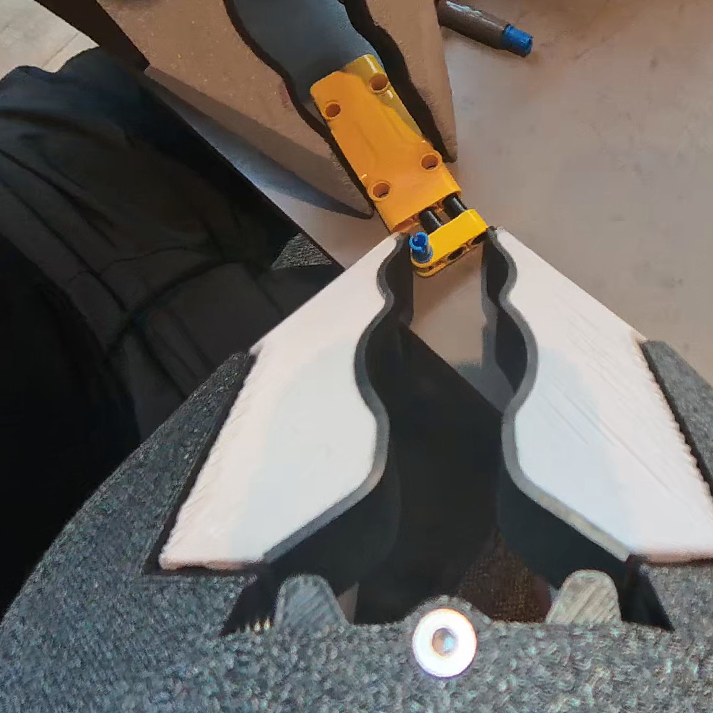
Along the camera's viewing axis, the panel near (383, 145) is 15.3 cm out.
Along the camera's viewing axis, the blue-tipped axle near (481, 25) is 15.2 cm out.
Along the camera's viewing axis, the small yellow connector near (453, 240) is 14.2 cm out.
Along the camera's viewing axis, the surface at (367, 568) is 8.1 cm out.
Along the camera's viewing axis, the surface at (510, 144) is 15.0 cm out.
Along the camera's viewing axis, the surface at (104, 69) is 35.7 cm out.
